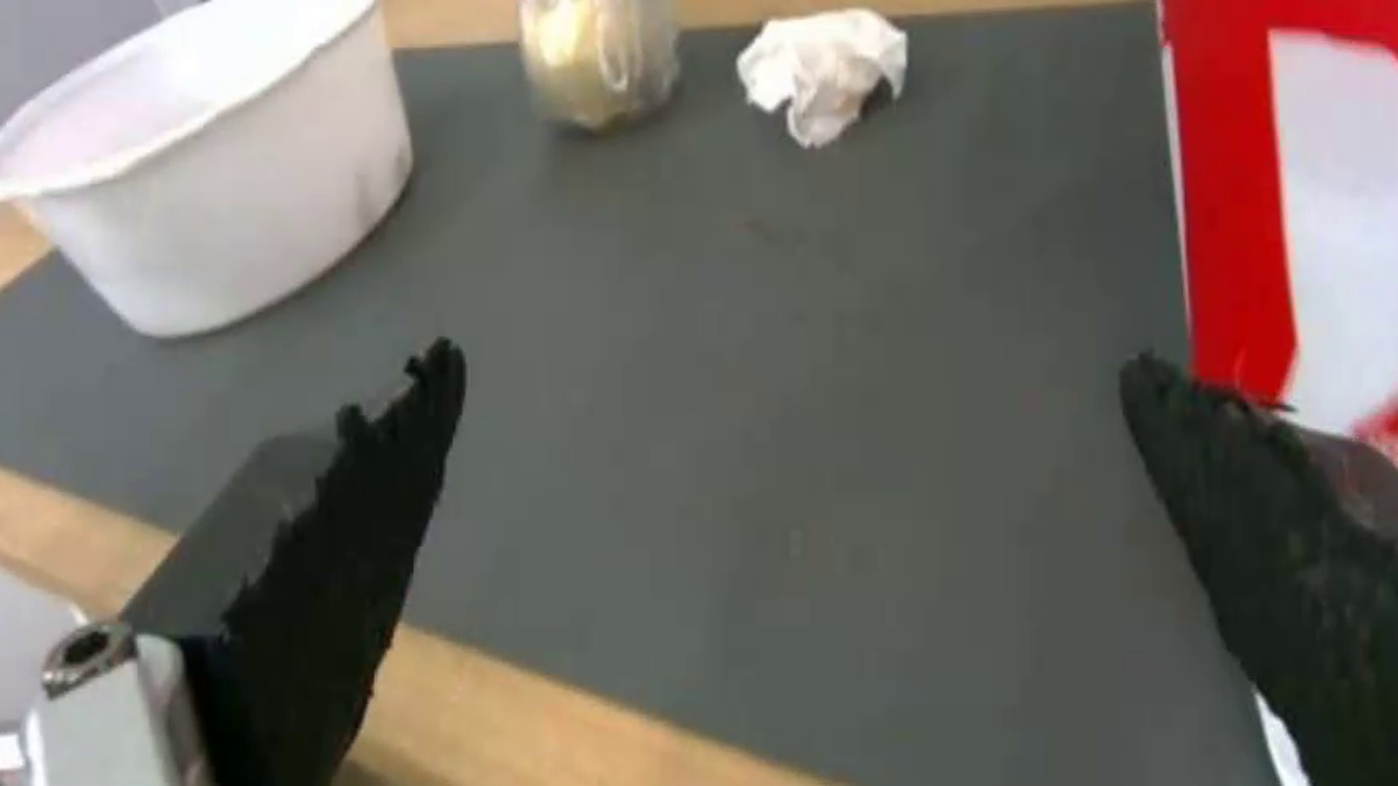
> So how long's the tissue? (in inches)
3.3
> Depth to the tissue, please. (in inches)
16.7
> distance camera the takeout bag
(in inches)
5.4
